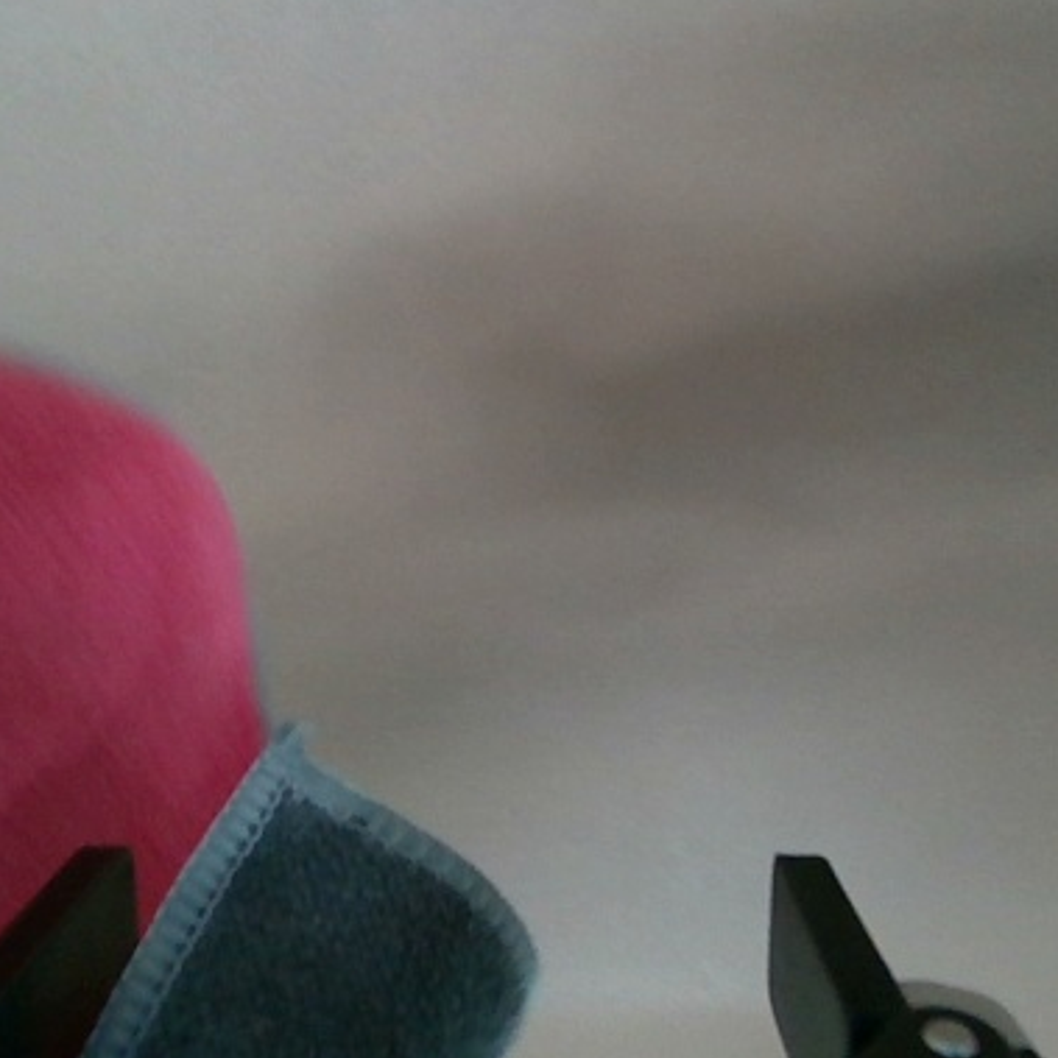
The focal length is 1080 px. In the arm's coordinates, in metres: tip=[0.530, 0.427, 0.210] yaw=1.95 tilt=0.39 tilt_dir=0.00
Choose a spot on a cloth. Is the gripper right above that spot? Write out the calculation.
Cloth: at (333, 978)
Going straight down, the gripper lands at: (463, 874)
Offset right in the picture ≈ -0.015 m
Offset up in the picture ≈ -0.004 m
Picture right, in the arm's axes = (cos(yaw), sin(yaw)) = (cos(1.95), sin(1.95)) = (-0.370, 0.929)
Picture up, in the arm's axes = (-sin(yaw), cos(yaw)) = (-0.929, -0.370)
Move = offset right × picture right + offset up × picture up = -0.015 × (-0.370, 0.929) + (-0.004) × (-0.929, -0.370) = (0.009, -0.012) m
Goal = tip + move = (0.530, 0.427) + (0.009, -0.012) = (0.539, 0.415) m
Length of the move = √(0.009² + (-0.012)²) = 0.015 m
Lined up (within 0.02 m)? 0.015 < 0.02, so yes
